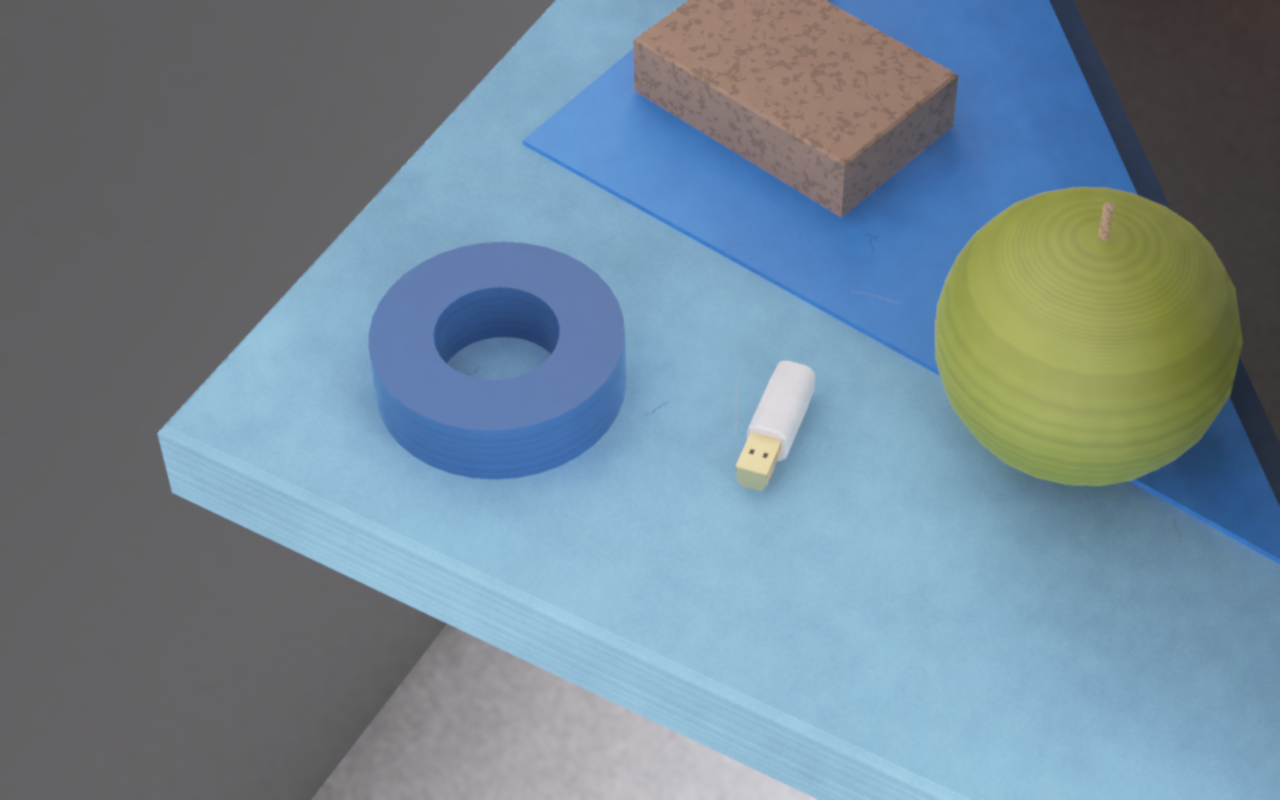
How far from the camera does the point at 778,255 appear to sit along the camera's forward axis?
0.671m

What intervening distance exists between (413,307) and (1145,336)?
0.187 metres

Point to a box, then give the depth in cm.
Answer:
(798, 91), 68.4 cm

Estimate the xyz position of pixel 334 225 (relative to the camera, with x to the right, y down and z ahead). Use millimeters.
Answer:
(-169, -97, 1381)

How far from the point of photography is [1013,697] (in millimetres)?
578

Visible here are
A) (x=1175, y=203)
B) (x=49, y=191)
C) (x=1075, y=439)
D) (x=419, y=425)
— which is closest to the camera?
(x=1075, y=439)

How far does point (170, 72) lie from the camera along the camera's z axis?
118.2 centimetres

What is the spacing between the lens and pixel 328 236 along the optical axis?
138.0 cm

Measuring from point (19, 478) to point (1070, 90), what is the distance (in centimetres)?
65.6

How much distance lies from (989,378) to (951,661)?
6.7cm

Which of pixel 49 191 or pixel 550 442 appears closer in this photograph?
pixel 550 442

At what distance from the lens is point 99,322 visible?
1209 millimetres

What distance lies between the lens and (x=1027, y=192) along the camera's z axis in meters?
0.686

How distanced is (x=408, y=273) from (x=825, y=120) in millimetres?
122

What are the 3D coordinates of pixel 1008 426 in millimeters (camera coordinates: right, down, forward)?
(87, 6, 585)

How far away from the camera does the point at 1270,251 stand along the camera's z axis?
2.125ft

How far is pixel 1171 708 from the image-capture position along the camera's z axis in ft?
1.888

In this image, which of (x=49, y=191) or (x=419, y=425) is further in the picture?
(x=49, y=191)
